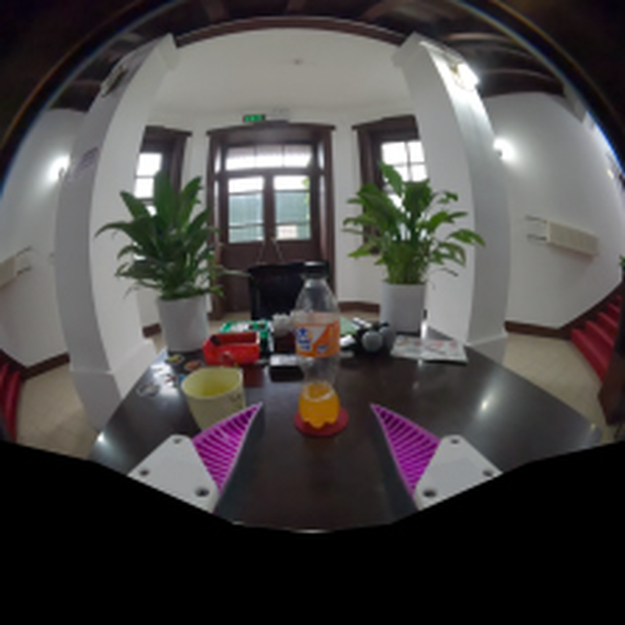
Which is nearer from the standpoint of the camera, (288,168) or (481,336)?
(481,336)

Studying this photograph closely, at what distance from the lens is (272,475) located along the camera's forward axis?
10.10 inches

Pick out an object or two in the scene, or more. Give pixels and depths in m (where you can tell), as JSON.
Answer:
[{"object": "red label band", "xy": [319, 339]}, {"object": "dark round table", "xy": [308, 461], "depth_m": 0.283}, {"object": "yellow-green cup", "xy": [213, 394]}, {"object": "dark wooden door", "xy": [272, 202], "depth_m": 3.478}, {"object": "red container", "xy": [235, 352]}]

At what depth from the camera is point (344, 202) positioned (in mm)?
3284

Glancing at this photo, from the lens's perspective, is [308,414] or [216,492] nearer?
[216,492]

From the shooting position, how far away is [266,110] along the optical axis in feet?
8.91

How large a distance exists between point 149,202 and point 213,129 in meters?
1.47

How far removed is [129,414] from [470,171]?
172.7 centimetres

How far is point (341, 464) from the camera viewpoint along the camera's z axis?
10.85 inches

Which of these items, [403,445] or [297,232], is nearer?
[403,445]

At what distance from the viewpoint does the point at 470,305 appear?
47.21 inches

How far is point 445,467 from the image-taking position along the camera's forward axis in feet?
0.22

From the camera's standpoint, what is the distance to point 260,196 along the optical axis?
11.278 feet

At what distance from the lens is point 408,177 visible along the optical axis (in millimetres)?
3014

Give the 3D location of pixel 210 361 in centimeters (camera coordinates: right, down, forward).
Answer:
(-25.5, 12.4, 55.6)

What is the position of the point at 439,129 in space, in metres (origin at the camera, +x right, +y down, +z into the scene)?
(0.827, -1.197, 1.086)

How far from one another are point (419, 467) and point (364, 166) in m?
3.82

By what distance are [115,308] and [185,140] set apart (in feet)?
10.48
